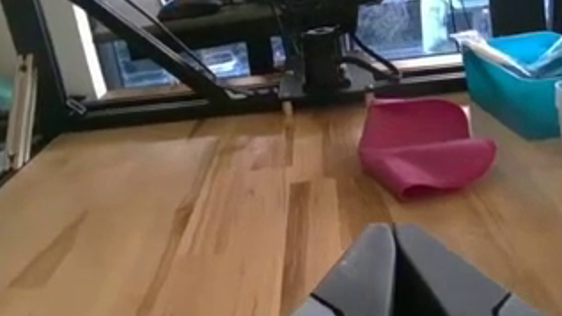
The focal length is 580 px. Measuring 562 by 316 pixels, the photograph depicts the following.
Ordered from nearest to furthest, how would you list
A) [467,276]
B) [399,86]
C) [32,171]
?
[467,276] < [32,171] < [399,86]

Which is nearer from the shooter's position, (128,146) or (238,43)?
(128,146)

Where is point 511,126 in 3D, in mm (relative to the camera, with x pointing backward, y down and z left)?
(-604, -34, -252)

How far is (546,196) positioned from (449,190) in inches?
3.23

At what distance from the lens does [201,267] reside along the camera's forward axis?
44.7 centimetres

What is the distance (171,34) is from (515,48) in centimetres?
63.7

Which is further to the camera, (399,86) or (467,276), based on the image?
(399,86)

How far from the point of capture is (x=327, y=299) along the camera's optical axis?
7.4cm

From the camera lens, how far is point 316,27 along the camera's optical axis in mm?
715

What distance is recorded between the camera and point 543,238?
1.350ft

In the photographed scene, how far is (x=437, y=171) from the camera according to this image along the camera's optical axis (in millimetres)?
501

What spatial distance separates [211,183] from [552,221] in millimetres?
319

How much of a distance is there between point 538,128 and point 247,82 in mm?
461

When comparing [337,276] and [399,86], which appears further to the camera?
[399,86]

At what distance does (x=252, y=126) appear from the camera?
717mm

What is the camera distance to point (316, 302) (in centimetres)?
7.3

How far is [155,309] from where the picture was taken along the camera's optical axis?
0.407 metres

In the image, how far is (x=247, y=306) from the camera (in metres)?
0.395

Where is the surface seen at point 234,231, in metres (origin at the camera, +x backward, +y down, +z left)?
(-0.488, 0.061, 0.037)

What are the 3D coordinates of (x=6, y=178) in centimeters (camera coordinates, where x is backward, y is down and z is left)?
(-66.8, 2.2, 29.9)

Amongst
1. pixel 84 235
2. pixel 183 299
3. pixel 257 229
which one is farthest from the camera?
pixel 84 235

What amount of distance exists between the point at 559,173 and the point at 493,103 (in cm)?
15.5

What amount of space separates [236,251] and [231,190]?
0.356ft
